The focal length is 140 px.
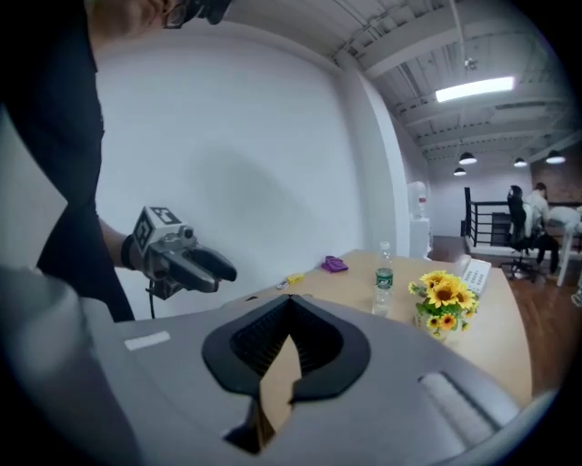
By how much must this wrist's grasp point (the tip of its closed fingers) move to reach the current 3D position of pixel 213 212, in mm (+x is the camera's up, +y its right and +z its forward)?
(130, -339, 446)

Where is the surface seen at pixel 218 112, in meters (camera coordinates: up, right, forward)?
(0.596, -0.371, 0.518)

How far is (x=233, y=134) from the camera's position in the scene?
571mm

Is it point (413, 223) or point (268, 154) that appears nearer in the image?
point (268, 154)

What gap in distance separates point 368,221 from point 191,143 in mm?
1416

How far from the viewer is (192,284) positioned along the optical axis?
15.3 cm

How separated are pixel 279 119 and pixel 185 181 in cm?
63.4

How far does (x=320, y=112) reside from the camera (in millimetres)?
870

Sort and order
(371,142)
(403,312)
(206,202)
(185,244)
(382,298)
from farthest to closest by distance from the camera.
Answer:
(371,142), (206,202), (382,298), (403,312), (185,244)

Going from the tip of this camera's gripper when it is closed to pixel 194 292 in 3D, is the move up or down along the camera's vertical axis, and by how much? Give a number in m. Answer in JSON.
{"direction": "down", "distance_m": 0.227}

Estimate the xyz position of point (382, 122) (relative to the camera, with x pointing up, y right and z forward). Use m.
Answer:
(1.021, 0.856, 0.961)

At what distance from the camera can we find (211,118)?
50.6 cm

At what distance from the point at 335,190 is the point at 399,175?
2.679 feet

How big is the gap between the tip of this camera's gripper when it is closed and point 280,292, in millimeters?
583

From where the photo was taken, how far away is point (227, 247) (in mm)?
591

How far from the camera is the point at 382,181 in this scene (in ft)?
3.382

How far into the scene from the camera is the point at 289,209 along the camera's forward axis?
754 millimetres

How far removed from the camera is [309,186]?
82.4cm

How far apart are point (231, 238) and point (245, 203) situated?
17.6cm

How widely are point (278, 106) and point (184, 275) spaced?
3.252ft

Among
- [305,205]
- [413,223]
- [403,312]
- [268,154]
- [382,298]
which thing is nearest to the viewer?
[403,312]

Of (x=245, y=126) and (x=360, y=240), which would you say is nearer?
(x=245, y=126)

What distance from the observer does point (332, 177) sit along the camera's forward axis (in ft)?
3.052

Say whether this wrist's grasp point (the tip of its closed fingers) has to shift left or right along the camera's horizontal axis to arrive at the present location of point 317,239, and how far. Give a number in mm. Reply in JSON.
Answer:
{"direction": "right", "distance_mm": 173}

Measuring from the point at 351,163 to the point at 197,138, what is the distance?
3.643 ft

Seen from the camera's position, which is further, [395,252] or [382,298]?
[395,252]

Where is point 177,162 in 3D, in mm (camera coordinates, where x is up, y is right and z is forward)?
(292, -493, 455)
